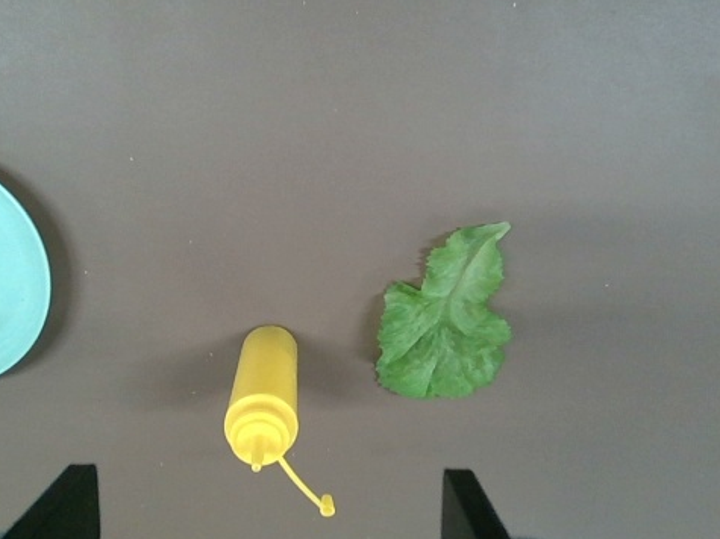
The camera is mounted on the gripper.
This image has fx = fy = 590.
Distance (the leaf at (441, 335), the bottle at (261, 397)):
19 cm
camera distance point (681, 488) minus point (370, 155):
12 cm
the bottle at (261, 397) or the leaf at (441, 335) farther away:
The leaf
